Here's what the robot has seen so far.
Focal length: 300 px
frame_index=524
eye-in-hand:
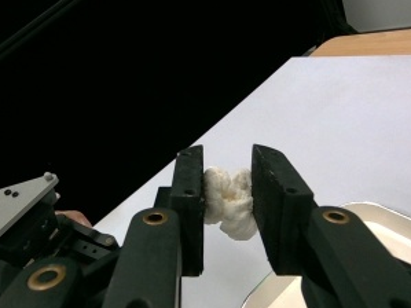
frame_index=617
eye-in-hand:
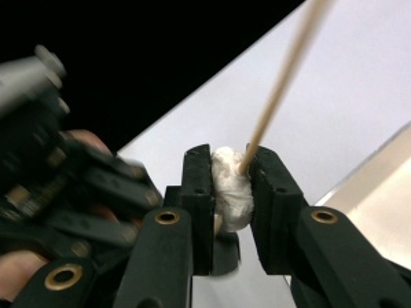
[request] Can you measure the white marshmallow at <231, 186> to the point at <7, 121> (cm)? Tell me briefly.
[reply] About 10.6 cm apart.
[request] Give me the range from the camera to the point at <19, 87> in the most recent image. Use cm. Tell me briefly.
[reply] 12.8 cm or so.
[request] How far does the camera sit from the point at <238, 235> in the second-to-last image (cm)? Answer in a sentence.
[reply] The point at <238, 235> in the second-to-last image sits about 9.4 cm away.
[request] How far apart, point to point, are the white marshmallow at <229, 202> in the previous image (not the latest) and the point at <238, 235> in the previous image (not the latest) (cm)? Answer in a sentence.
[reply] I get 1.1 cm.
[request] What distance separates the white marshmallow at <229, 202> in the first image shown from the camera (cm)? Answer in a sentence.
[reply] The camera is 9.3 cm from the white marshmallow at <229, 202> in the first image shown.
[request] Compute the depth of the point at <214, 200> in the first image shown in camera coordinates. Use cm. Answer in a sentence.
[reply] That's 9.2 cm.
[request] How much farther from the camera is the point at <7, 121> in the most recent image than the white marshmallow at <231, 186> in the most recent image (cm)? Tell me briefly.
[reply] Roughly 3.8 cm.
